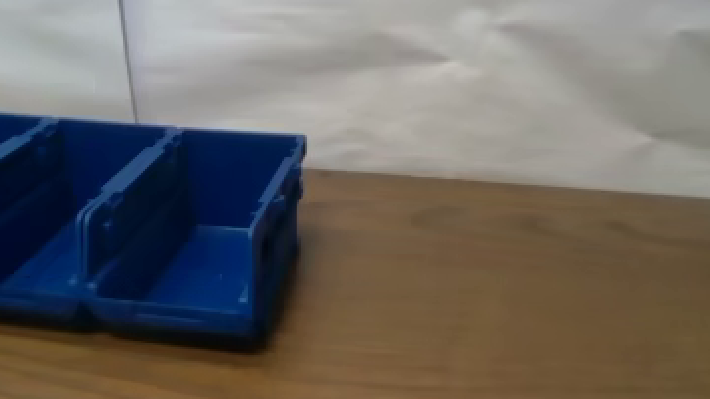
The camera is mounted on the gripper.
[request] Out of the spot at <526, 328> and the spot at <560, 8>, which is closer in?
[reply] spot at <526, 328>
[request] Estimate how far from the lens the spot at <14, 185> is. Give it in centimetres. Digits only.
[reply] 43.9
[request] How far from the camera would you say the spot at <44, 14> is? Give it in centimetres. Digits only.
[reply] 58.8
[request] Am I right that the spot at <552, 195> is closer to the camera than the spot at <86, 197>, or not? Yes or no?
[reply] no
